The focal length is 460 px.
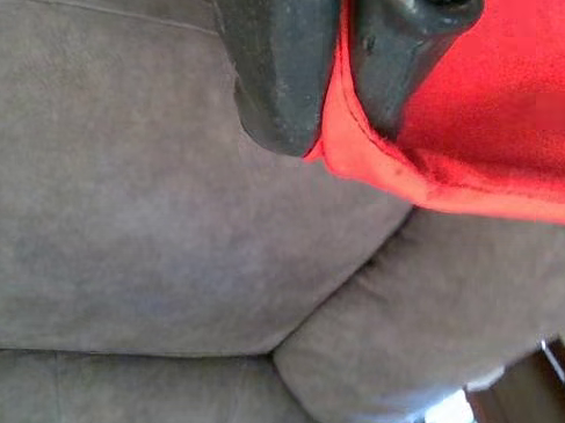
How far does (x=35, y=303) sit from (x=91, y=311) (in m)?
0.062

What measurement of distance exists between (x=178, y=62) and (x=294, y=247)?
0.836ft

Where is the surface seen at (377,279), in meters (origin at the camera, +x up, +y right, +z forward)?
(-0.091, 0.128, 0.613)

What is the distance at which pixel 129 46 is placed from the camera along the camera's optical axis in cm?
39.0

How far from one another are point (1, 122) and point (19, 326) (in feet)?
1.027

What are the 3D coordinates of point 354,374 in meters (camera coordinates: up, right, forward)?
(-0.247, 0.110, 0.703)

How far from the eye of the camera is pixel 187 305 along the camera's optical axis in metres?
0.608

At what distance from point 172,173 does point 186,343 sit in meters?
0.348

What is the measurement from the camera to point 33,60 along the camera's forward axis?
0.376 metres

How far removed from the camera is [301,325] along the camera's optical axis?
2.456 feet

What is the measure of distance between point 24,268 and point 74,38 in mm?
265

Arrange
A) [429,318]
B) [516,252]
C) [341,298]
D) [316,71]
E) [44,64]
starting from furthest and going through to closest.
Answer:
[341,298]
[429,318]
[516,252]
[44,64]
[316,71]

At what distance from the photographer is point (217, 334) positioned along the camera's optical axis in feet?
2.271

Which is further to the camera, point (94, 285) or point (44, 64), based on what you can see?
point (94, 285)

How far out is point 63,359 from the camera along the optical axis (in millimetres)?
676

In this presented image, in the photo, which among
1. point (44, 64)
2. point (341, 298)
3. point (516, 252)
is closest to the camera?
point (44, 64)

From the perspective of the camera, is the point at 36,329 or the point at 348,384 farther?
the point at 348,384

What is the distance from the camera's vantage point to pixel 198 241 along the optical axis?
0.514 m

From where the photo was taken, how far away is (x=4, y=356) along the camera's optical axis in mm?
658

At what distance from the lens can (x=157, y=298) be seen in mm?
584

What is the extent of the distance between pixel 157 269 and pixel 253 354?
327 millimetres

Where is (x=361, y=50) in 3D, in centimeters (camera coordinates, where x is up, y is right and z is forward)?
(2.1, 1.0, 5.8)
